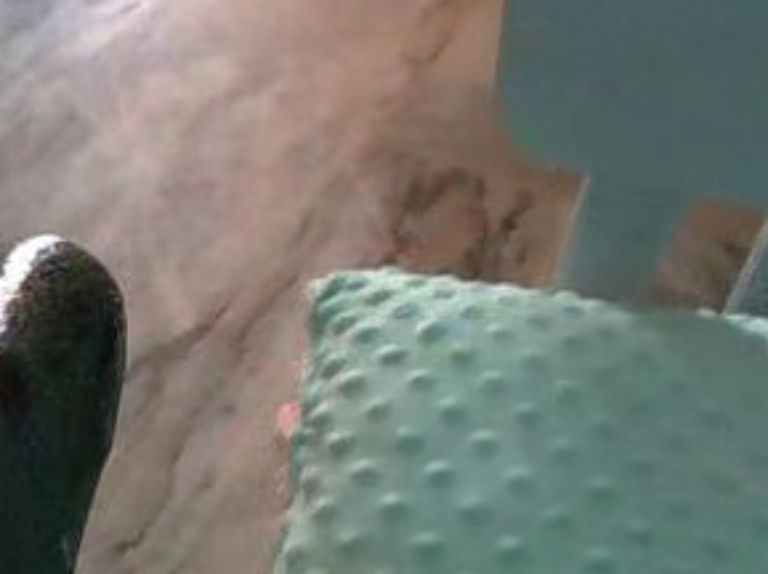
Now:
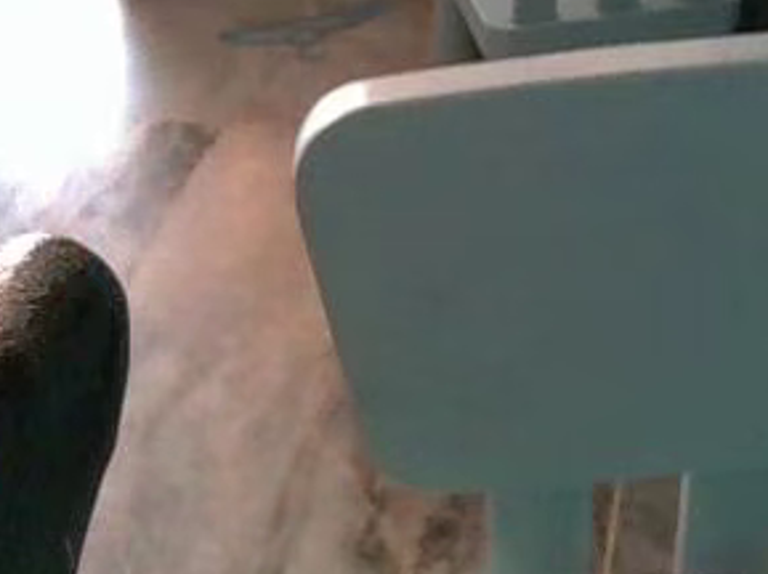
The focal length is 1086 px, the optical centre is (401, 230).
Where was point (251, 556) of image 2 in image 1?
[270, 257]
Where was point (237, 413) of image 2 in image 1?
[283, 128]
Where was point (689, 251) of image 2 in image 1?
out of view
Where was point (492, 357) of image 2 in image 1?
[648, 41]
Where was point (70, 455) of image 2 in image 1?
on the gripper
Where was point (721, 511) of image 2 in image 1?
out of view
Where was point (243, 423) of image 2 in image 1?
[286, 139]
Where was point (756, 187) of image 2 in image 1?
out of view
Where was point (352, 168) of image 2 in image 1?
out of view
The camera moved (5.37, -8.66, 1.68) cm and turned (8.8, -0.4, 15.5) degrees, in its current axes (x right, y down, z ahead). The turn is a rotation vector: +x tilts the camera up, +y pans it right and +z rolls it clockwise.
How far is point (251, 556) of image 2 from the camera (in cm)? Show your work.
In image 1: (270, 257)
Lens distortion: small
Without the rotation = (270, 257) rotated by (-8.8, 0.4, -15.5) degrees = (310, 458)
Shift in y = 458 - 556 = -98 px
Pixels from centre = 458 - 230 = 228 px
Depth = (focal length × move down - pixels from centre × move ahead) / shift = (1086 × (-8.66) - 228 × 1.68) / (-98) = (-9404.76 - 383.04) / (-98) = -9787.8 / (-98) = 99.9 cm
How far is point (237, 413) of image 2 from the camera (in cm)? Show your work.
In image 1: (283, 128)
Lens distortion: small
Without the rotation = (283, 128) rotated by (-8.8, 0.4, -15.5) degrees = (290, 327)
Shift in y = 327 - 413 = -86 px
Pixels from centre = 327 - 230 = 97 px
Depth = (focal length × move down - pixels from centre × move ahead) / shift = (1086 × (-8.66) - 97 × 1.68) / (-86) = (-9404.76 - 162.96) / (-86) = -9567.72 / (-86) = 111.3 cm
